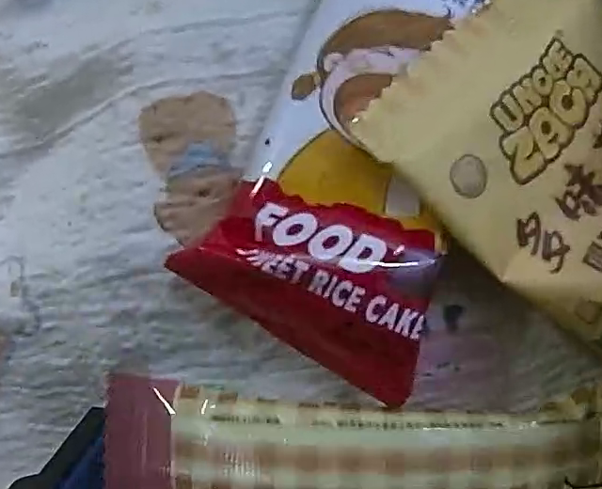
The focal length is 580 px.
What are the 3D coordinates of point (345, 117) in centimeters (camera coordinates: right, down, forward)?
(0.7, -2.0, 8.7)

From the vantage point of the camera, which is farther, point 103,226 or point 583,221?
point 103,226

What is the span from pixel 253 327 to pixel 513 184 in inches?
1.92

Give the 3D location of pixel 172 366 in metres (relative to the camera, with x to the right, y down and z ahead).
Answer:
(-0.023, 0.021, 0.100)

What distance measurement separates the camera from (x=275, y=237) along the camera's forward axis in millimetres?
87

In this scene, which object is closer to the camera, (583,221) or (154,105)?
(583,221)

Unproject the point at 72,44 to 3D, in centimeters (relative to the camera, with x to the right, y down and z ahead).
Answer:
(-4.6, -3.9, 10.4)

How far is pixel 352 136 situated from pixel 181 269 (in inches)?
1.37

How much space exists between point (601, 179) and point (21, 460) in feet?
0.391

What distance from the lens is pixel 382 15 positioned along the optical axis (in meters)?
0.089

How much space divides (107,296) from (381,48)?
0.064 m

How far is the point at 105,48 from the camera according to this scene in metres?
0.103

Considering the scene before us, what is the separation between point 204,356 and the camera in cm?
9.9

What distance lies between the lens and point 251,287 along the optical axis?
90 millimetres

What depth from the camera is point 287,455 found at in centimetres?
8.9

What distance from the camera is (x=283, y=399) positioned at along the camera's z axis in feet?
0.321

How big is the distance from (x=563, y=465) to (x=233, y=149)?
8.0cm

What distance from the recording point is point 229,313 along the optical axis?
99 mm

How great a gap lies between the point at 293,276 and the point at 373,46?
0.126 ft

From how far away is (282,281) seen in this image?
8.7 centimetres

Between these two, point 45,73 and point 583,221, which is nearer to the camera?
point 583,221
